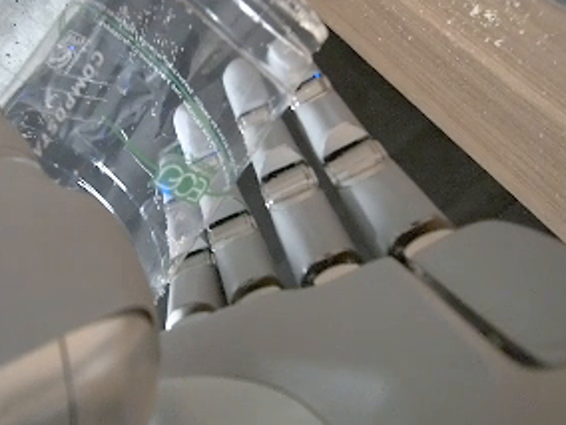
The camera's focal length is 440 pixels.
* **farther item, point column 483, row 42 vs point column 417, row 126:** point column 417, row 126
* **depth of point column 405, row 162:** 514 mm
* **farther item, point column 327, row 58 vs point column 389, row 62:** point column 327, row 58
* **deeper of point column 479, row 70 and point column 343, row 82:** point column 343, row 82
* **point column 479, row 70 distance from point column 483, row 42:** 35 mm
